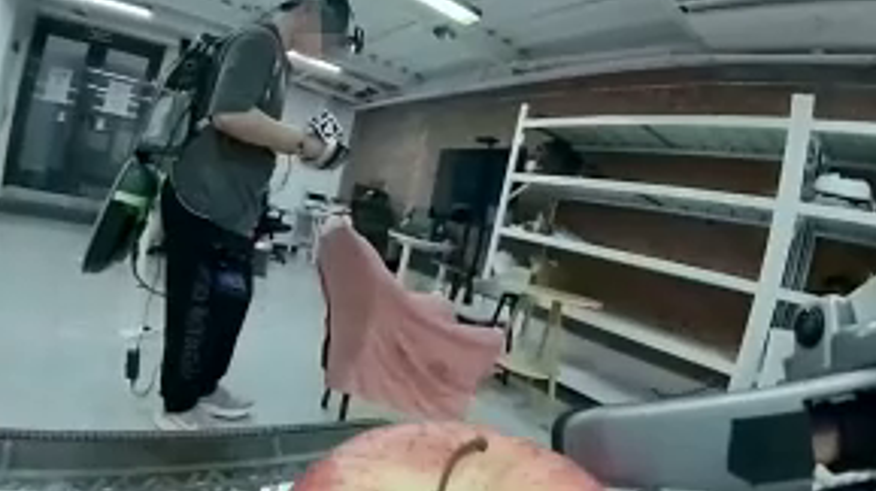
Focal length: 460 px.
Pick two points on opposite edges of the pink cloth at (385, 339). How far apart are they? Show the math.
True size ≈ 66.9 cm
Endpoints: (324, 297), (472, 398)
Size in the image = √((472 − 324)² + (398 − 297)²) = 179 px
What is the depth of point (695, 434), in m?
0.12
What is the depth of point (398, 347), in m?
1.55
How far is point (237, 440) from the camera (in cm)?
48.3
